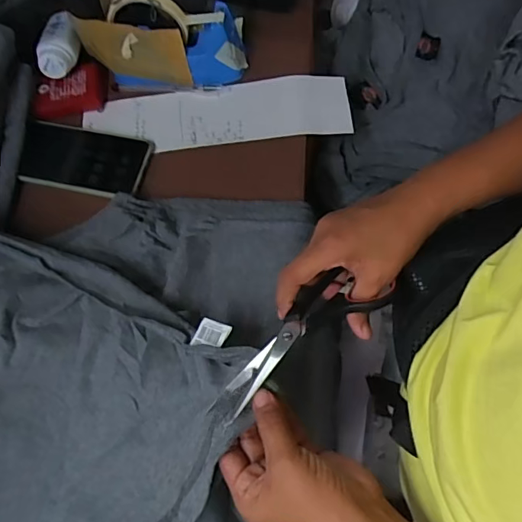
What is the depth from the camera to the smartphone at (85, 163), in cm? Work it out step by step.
Edge pixels: (22, 148), (145, 171)
Physical span parallel to the image plane ~ 14.4 cm
Span in pixels = sqrt((145 - 22)**2 + (171 - 148)**2) = 125 px
Focal length ~ 470 px
Distance = focal length * physical span / span in pixels = 470 * 14.4 / 125 = 54.1 cm
